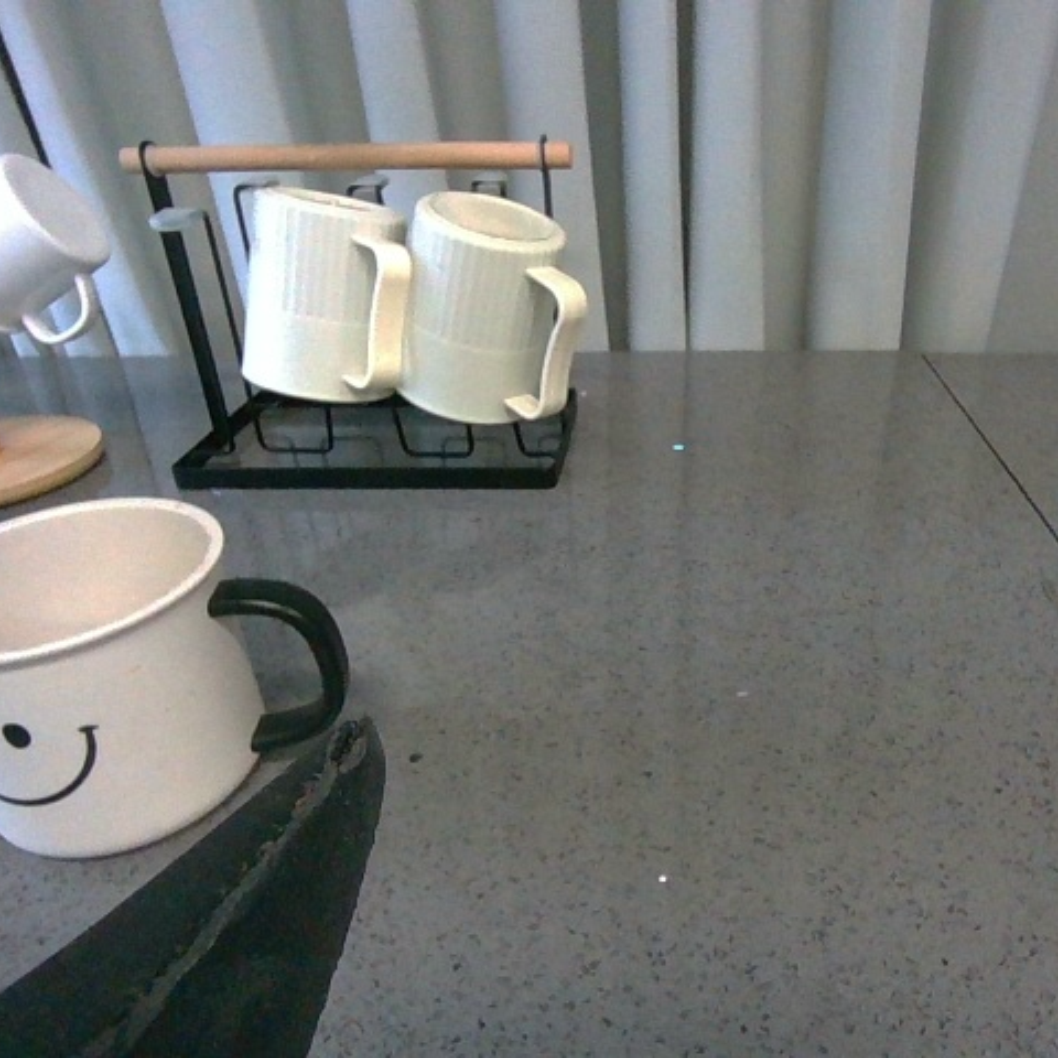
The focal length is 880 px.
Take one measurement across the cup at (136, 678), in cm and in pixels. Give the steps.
Physical size ≈ 11.7 cm
Opposite edges: (52, 510), (204, 814)
Size in pixels = √((204 − 52)² + (814 − 510)²) = 340 px
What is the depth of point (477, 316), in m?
0.424
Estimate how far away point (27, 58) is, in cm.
61.7
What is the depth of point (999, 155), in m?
0.640
